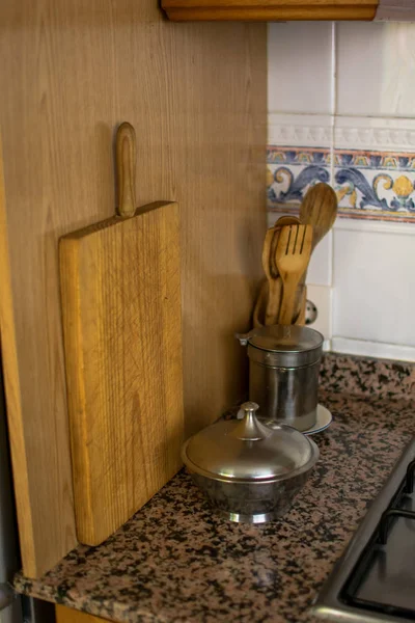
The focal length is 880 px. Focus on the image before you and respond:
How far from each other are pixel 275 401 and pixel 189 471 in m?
0.23

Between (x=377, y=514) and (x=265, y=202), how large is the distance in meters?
0.57

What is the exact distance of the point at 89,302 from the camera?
0.94m

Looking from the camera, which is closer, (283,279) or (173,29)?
(173,29)

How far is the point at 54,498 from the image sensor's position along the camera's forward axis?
3.16ft

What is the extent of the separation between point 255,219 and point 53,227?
560mm

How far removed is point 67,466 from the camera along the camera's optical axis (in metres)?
0.98

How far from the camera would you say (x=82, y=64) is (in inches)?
36.1

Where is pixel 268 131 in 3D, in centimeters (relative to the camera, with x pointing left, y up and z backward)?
(-10, 29, -141)

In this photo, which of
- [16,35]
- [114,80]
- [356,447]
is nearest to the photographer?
[16,35]

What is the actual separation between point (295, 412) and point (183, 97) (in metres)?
0.46

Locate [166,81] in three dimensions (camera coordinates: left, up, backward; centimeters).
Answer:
(5, 29, -109)

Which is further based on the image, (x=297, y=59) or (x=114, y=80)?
(x=297, y=59)

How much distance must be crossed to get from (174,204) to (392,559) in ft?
1.63

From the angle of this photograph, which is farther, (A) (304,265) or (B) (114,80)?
(A) (304,265)

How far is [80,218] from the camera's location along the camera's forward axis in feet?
3.10

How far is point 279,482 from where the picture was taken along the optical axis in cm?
102

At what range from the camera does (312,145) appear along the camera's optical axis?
1381mm

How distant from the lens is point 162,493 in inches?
45.1

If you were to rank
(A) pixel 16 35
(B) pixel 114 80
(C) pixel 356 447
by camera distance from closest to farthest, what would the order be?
(A) pixel 16 35 < (B) pixel 114 80 < (C) pixel 356 447

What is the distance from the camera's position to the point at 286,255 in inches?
50.1

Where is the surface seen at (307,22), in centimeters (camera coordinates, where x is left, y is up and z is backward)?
(-15, 44, -134)

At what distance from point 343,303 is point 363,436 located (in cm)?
24
